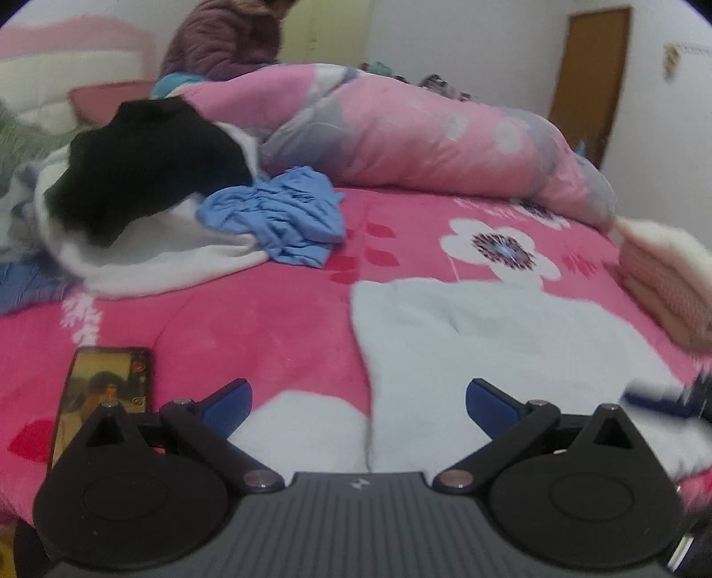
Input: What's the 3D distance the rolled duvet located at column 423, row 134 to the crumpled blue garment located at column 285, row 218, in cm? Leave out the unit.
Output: 40.0
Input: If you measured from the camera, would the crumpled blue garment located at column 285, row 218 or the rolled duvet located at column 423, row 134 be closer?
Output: crumpled blue garment
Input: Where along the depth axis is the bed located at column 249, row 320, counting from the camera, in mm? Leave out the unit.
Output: 290
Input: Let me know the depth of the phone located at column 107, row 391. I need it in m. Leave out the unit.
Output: 0.183
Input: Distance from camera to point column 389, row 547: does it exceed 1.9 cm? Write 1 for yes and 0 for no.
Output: 1
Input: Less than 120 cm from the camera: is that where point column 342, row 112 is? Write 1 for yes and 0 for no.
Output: 1
